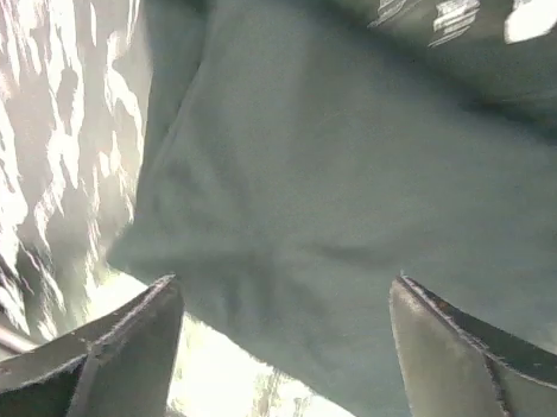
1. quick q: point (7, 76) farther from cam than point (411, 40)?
yes
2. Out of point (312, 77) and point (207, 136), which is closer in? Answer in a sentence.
I'd say point (312, 77).
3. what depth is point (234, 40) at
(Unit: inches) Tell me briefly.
Close to 10.2 inches.
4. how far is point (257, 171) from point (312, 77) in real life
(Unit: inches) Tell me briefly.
Somewhere around 2.6 inches.
